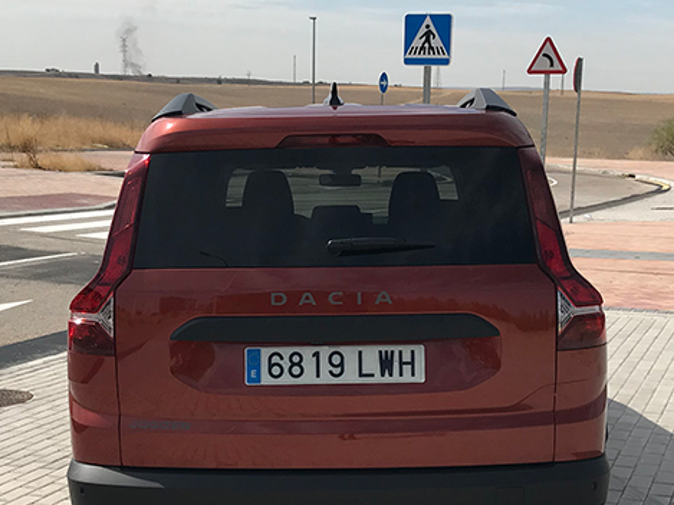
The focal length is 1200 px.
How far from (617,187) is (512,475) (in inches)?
1199

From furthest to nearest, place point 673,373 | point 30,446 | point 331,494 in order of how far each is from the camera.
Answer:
point 673,373 → point 30,446 → point 331,494

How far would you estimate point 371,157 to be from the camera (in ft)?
13.1

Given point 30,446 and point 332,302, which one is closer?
point 332,302

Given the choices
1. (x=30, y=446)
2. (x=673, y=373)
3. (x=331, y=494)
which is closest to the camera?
(x=331, y=494)

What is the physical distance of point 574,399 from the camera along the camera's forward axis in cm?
395

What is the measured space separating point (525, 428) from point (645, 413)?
3.86 meters

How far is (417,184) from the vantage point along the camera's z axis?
13.4 feet

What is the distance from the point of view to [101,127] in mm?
48586

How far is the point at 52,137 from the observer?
43.0 metres

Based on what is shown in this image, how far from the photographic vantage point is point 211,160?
13.2 feet

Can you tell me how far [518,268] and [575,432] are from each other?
579mm

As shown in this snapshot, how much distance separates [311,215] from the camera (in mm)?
4022

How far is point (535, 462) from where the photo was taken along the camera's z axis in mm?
3910

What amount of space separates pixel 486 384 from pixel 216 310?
909mm

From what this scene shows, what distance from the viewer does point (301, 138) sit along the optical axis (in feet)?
13.2

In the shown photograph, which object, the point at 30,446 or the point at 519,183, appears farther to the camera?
the point at 30,446

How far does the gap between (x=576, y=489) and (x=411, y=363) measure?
695 millimetres

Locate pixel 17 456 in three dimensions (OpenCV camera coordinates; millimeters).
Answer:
(-1738, 1110, 6440)

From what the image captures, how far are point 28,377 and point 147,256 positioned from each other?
4.85m

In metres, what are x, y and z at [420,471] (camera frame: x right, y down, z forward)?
(0.27, 0.71, 3.85)

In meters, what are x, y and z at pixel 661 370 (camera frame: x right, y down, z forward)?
(2.42, 0.88, 8.90)
